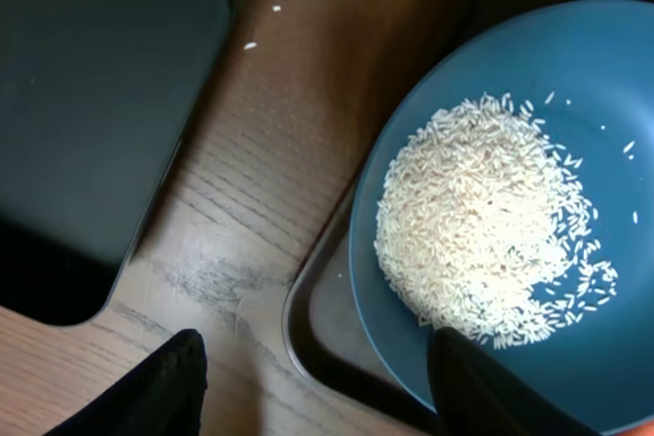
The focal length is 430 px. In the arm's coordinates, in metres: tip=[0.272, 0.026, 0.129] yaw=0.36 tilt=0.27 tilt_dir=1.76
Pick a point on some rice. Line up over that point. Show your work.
Rice: pixel (480, 197)
Where the gripper would land: (303, 212)
Offset right in the image: about 0.090 m
Offset up in the image: about 0.012 m
Image right, in the arm's axes = (cos(yaw), sin(yaw)) = (cos(0.36), sin(0.36)) = (0.936, 0.352)
Image up, in the arm's axes = (-sin(yaw), cos(yaw)) = (-0.352, 0.936)
Move = offset right * image right + offset up * image up = 0.090 * (0.936, 0.352) + 0.012 * (-0.352, 0.936) = (0.080, 0.043) m
New position = tip + move = (0.272, 0.026) + (0.080, 0.043) = (0.352, 0.069) m
Distance to move = sqrt(0.080^2 + 0.043^2) = 0.091 m
Lined up before moving (within 0.02 m)? 0.091 >= 0.02, so no
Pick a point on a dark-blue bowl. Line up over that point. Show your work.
Dark-blue bowl: pixel (626, 57)
Where the gripper would land: (303, 212)
Offset right in the image: about 0.147 m
Offset up in the image: about 0.080 m
Image right, in the arm's axes = (cos(yaw), sin(yaw)) = (cos(0.36), sin(0.36)) = (0.936, 0.352)
Image up, in the arm's axes = (-sin(yaw), cos(yaw)) = (-0.352, 0.936)
Move = offset right * image right + offset up * image up = 0.147 * (0.936, 0.352) + 0.080 * (-0.352, 0.936) = (0.109, 0.127) m
New position = tip + move = (0.272, 0.026) + (0.109, 0.127) = (0.381, 0.153) m
Distance to move = sqrt(0.109^2 + 0.127^2) = 0.167 m
Lined up before moving (within 0.02 m)? 0.167 >= 0.02, so no
